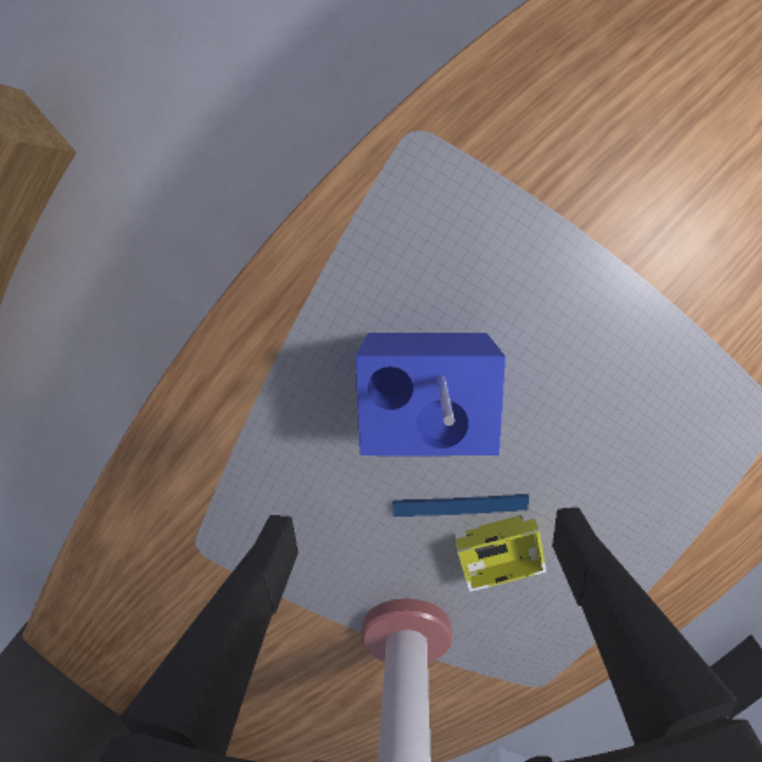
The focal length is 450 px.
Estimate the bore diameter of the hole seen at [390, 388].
3cm
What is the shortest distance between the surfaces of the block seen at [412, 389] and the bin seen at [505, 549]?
10cm
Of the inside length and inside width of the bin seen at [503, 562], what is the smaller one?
4cm
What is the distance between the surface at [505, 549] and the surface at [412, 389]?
20cm
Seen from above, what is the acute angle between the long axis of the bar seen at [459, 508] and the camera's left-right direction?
3 degrees
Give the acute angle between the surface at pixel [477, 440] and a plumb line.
90 degrees
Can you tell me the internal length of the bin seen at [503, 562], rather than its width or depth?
6cm
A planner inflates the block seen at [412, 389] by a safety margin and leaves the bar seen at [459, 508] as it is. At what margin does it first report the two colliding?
7cm
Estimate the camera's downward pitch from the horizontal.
72 degrees
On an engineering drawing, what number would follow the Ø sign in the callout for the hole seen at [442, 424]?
3cm
